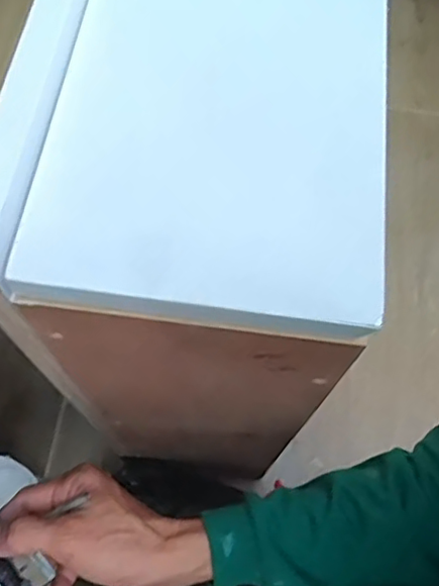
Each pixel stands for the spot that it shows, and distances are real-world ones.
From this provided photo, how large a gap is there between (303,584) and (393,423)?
448 millimetres

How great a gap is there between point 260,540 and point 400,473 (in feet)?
0.345

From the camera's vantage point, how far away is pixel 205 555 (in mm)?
404

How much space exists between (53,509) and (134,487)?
13.04 inches

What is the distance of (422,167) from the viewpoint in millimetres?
1027

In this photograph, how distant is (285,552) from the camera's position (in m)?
0.409

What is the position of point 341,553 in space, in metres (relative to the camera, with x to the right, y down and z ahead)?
(0.082, 0.173, 0.409)

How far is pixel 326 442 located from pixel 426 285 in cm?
29.7

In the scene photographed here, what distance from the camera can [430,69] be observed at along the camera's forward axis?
1305 mm

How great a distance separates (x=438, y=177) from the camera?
101.2 cm

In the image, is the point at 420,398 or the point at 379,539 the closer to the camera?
the point at 379,539

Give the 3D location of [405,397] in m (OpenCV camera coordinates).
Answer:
(0.261, 0.146, 0.847)

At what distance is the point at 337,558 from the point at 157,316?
0.765 feet

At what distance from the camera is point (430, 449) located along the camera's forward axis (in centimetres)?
43.2

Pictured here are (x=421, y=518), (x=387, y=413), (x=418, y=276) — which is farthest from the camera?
(x=418, y=276)

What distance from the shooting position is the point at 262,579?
411 millimetres

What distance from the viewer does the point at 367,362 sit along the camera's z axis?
0.856 metres

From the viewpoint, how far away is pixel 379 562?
41.1 centimetres

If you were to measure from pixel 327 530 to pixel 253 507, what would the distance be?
0.166ft

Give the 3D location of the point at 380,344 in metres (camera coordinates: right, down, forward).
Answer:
(0.236, 0.074, 0.877)

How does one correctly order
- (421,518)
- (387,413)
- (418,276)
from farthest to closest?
(418,276) → (387,413) → (421,518)

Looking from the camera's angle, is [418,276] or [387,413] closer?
[387,413]

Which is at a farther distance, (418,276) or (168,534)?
(418,276)
